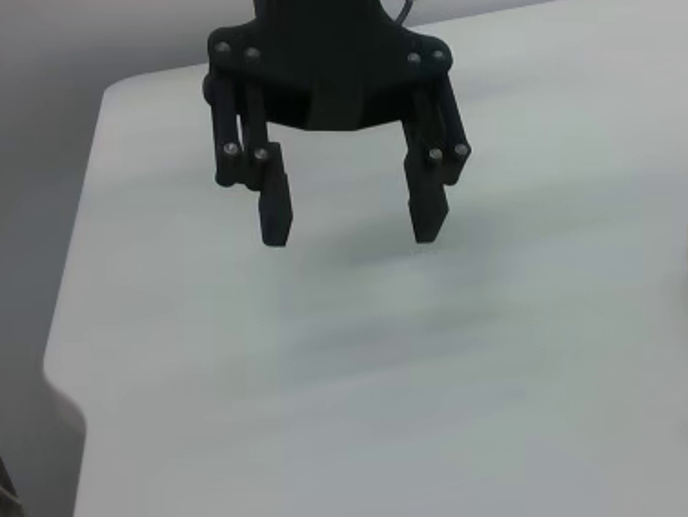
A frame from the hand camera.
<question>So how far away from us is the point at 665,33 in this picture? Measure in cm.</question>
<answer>Around 75.7 centimetres.</answer>
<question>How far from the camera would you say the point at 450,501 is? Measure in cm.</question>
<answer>38.1 centimetres, roughly.</answer>
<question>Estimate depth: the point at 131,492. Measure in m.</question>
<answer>The camera is 0.414 metres from the point at 131,492.</answer>
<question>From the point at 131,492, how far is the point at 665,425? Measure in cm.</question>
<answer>Looks like 19.7 centimetres.</answer>
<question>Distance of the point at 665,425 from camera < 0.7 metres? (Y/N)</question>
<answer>Y</answer>
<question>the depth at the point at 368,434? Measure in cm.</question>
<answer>Its depth is about 42.1 centimetres.</answer>
